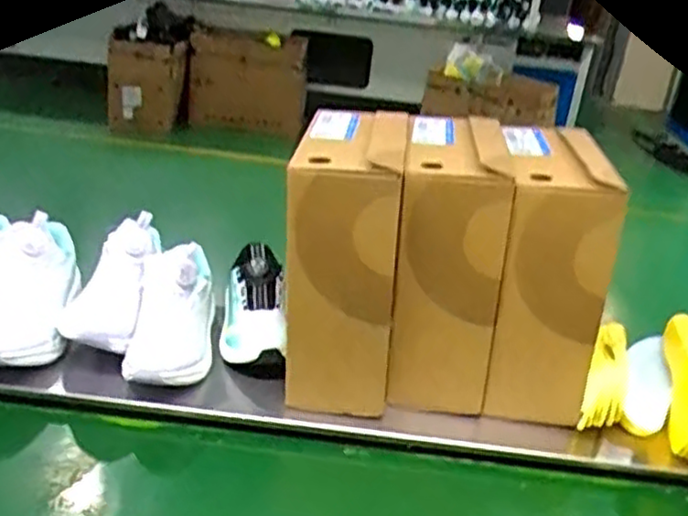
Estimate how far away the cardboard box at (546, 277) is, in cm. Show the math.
Edge pixels: (567, 128), (548, 424)
Physical span: about 36.9 cm
Span in the image = sqrt((567 - 548)^2 + (424 - 128)^2) = 297 px
Focal length: about 730 px
Distance from the camera = focal length * physical span / span in the image = 730 * 36.9 / 297 = 90.7 cm
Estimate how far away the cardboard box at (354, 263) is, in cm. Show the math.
Edge pixels: (350, 111), (325, 412)
Physical span: about 36.5 cm
Span in the image = sqrt((350 - 325)^2 + (412 - 111)^2) = 302 px
Distance from the camera = focal length * physical span / span in the image = 730 * 36.5 / 302 = 88.2 cm
